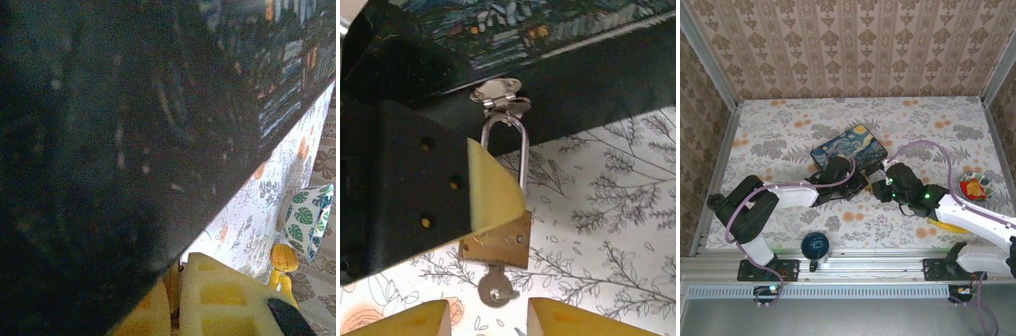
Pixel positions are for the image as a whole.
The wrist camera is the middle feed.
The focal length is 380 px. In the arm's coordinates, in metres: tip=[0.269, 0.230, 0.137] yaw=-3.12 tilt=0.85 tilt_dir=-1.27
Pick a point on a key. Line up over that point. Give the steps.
Key: pixel (493, 288)
Spot straight below the gripper: (558, 318)
Error right in the image ≈ -0.017 m
Error up in the image ≈ 0.011 m
Image right, in the arm's axes = (cos(yaw), sin(yaw)) = (cos(-3.12), sin(-3.12)) = (-1.000, -0.022)
Image up, in the arm's axes = (-sin(yaw), cos(yaw)) = (0.022, -1.000)
Move = error right * image right + error up * image up = -0.017 * (-1.000, -0.022) + 0.011 * (0.022, -1.000) = (0.017, -0.011) m
New position = tip + move = (0.269, 0.230) + (0.017, -0.011) = (0.286, 0.219) m
Length of the move = sqrt(0.017^2 + (-0.011)^2) = 0.02025 m
Lined up before the move (within 0.02 m)? 0.02025 >= 0.02, so no
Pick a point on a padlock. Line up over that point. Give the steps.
Padlock: pixel (498, 244)
Spot straight below the gripper: (558, 318)
Error right in the image ≈ -0.012 m
Error up in the image ≈ 0.028 m
Image right, in the arm's axes = (cos(yaw), sin(yaw)) = (cos(-3.12), sin(-3.12)) = (-1.000, -0.022)
Image up, in the arm's axes = (-sin(yaw), cos(yaw)) = (0.022, -1.000)
Move = error right * image right + error up * image up = -0.012 * (-1.000, -0.022) + 0.028 * (0.022, -1.000) = (0.013, -0.028) m
New position = tip + move = (0.269, 0.230) + (0.013, -0.028) = (0.282, 0.202) m
Length of the move = sqrt(0.013^2 + (-0.028)^2) = 0.031 m
Lined up before the move (within 0.02 m)? 0.031 >= 0.02, so no
